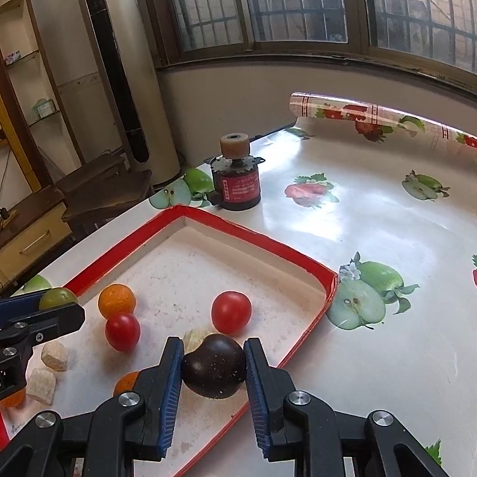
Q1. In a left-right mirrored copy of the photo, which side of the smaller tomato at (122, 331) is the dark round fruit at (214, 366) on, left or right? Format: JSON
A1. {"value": "left"}

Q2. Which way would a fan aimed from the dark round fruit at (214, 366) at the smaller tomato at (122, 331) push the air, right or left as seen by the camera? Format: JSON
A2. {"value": "left"}

